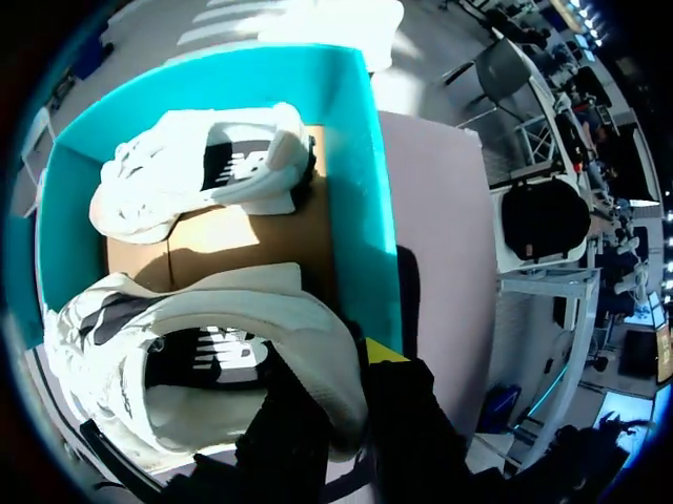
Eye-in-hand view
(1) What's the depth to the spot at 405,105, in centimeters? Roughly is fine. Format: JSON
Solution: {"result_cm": 120}
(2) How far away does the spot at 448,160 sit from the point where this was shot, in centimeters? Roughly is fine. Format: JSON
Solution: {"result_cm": 33}
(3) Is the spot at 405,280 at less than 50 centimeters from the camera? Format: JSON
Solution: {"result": true}
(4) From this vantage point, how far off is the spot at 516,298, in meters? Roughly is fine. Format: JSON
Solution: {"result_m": 1.52}
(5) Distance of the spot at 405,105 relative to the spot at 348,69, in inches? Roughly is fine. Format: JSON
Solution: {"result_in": 56}
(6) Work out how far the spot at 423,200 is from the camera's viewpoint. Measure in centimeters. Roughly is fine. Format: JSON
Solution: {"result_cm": 31}
